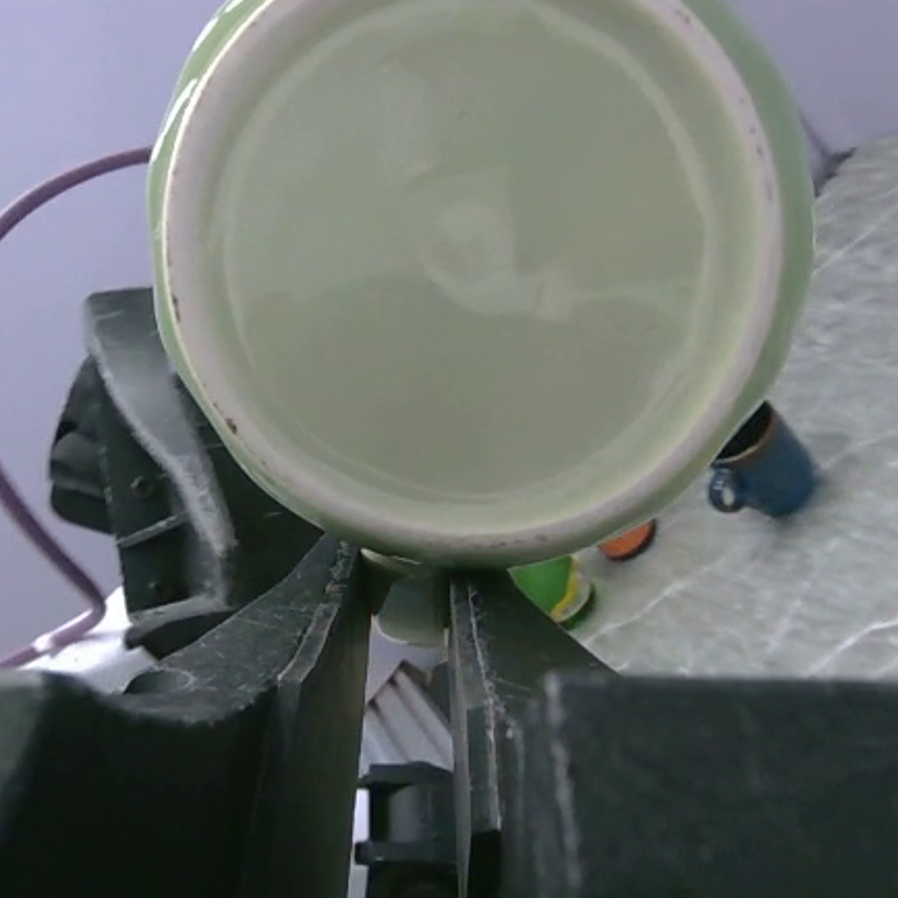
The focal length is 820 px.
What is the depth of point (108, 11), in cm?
61.2
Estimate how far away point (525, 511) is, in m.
0.099
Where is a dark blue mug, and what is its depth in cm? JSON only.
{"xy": [762, 467], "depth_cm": 58.7}
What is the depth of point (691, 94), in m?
0.084
